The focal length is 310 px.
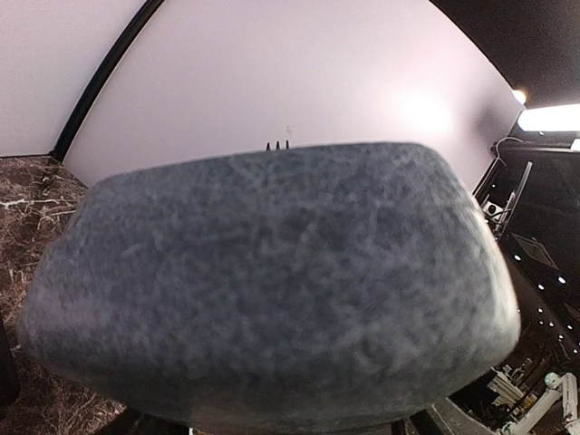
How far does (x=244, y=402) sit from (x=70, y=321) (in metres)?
0.031

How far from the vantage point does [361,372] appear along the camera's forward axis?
0.126ft

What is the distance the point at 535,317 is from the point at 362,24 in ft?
19.882

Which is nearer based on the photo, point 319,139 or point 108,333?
point 108,333

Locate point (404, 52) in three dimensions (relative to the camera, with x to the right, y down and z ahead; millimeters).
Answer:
(314, -427, 678)

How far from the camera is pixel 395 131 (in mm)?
723

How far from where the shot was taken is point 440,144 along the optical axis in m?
0.728

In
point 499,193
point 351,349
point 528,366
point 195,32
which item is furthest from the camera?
point 528,366

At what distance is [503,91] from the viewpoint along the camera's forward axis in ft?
2.261

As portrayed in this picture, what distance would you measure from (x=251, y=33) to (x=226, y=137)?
0.273 meters

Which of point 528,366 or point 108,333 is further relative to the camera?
point 528,366

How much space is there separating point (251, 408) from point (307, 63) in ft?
2.512

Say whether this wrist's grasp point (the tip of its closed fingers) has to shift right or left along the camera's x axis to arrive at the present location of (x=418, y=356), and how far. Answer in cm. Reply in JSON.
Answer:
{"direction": "right", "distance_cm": 1.7}

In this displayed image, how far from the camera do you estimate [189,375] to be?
0.039m

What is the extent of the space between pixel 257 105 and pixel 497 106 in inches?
26.53

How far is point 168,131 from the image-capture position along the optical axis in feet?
2.359

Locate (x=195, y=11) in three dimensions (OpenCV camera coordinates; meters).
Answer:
(-0.224, -0.533, 0.657)

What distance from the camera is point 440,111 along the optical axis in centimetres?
70.9

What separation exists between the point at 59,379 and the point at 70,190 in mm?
480

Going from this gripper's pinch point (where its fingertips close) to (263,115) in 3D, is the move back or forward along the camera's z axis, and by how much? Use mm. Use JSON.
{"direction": "forward", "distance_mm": 622}

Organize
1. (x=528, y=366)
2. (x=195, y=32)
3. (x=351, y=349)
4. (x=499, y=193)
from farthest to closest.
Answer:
(x=528, y=366) → (x=499, y=193) → (x=195, y=32) → (x=351, y=349)

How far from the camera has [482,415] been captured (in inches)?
95.16

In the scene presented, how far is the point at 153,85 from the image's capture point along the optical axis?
0.696m

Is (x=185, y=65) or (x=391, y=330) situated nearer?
(x=391, y=330)

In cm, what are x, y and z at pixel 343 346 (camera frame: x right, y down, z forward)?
(0.8, 1.7, 3.8)

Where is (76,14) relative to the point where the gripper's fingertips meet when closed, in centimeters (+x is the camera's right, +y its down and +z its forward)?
(-42.6, -47.5, 35.3)

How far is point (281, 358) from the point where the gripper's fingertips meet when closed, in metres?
0.065
